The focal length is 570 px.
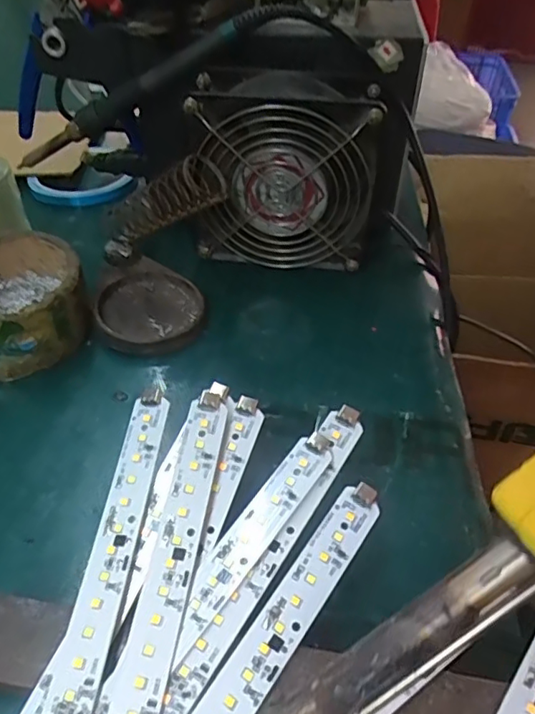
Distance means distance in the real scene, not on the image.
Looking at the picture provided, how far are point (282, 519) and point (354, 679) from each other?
86 millimetres

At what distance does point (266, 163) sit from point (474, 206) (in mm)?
535

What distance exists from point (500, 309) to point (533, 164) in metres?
0.287

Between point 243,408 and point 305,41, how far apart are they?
0.722 feet

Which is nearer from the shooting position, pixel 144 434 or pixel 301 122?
pixel 144 434

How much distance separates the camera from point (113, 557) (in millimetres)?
223

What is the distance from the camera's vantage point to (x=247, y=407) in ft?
0.860

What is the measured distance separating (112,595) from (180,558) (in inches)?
1.10

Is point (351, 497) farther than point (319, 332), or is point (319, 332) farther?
point (319, 332)

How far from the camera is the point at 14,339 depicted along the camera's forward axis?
307 millimetres

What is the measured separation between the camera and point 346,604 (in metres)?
0.238

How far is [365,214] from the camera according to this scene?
355 millimetres

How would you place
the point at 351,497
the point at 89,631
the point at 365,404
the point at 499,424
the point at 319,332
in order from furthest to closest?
the point at 499,424
the point at 319,332
the point at 365,404
the point at 351,497
the point at 89,631

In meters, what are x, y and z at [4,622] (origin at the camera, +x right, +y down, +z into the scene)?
(-0.099, 0.100, 0.215)

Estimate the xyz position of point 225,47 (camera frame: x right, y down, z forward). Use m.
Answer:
(-0.025, -0.180, 0.328)

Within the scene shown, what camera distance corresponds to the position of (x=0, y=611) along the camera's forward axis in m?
0.218

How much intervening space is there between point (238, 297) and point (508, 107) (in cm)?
110.2

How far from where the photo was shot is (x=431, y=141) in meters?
0.897

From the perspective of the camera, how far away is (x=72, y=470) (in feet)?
0.918

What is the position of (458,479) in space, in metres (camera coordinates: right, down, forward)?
(0.095, 0.061, 0.280)

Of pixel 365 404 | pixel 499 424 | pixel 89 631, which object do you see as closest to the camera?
pixel 89 631

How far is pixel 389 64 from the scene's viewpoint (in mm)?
333

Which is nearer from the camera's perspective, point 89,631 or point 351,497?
point 89,631
